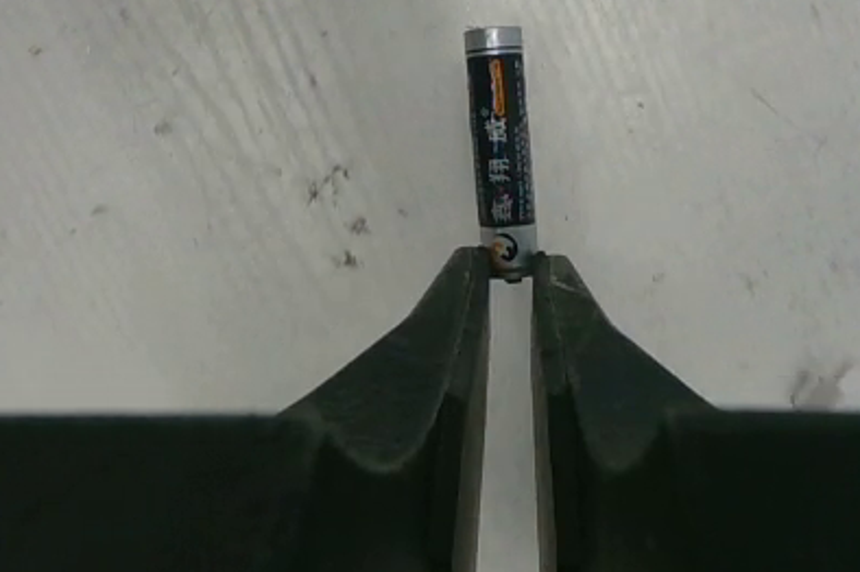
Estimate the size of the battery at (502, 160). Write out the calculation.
True span ≈ 4.4 cm
Endpoints: (492, 26), (511, 281)
Span in the image = √((511 − 492)² + (281 − 26)²) = 256 px
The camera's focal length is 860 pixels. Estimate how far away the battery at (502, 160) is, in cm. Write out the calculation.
Distance = focal length × true span / span in the image = 860 × 4.4 / 256 = 14.8 cm
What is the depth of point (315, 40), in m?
0.17
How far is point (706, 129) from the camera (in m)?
0.18
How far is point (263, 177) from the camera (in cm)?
17.7
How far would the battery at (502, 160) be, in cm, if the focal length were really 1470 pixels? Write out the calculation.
Distance = focal length × true span / span in the image = 1470 × 4.4 / 256 = 25.3 cm
